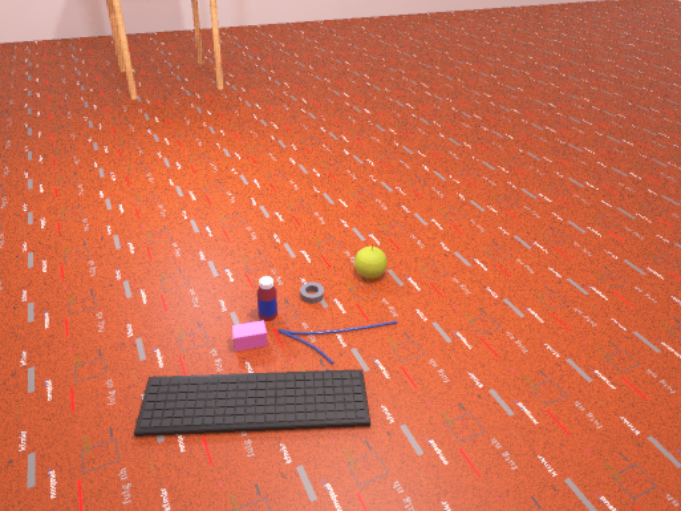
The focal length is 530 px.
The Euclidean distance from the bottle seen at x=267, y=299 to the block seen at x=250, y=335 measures 94 millimeters.
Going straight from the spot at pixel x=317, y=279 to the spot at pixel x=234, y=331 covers 292 millimeters.
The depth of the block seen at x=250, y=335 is 1144 millimeters.
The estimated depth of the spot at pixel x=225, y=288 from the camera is 1322 millimeters.
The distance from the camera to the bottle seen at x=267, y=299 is 1197 millimeters.
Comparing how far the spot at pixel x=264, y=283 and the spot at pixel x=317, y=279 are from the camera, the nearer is the spot at pixel x=264, y=283.
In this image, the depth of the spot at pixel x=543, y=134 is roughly 2158 millimeters.
